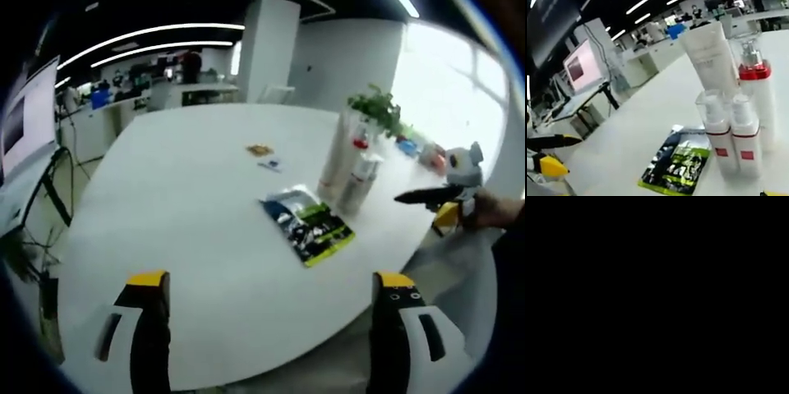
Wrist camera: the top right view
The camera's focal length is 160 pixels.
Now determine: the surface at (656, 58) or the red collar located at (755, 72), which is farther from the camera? surface at (656, 58)
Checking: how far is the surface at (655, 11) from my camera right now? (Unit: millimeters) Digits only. 4845
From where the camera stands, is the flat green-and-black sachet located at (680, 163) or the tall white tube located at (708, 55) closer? tall white tube
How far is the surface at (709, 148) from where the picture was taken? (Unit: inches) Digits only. 10.2
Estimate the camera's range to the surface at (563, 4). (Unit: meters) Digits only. 0.542
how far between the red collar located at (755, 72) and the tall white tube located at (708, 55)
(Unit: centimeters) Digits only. 6.2
